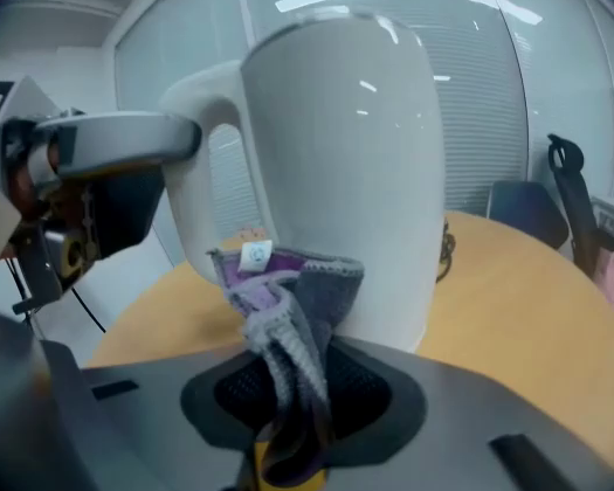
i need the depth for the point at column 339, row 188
7.9 cm
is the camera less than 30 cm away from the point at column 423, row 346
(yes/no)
yes
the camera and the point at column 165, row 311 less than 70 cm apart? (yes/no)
yes
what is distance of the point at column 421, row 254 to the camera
10.1 cm
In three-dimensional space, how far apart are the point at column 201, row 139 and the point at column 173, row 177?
2.7 cm
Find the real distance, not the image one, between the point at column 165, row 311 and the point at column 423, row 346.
45.0 cm
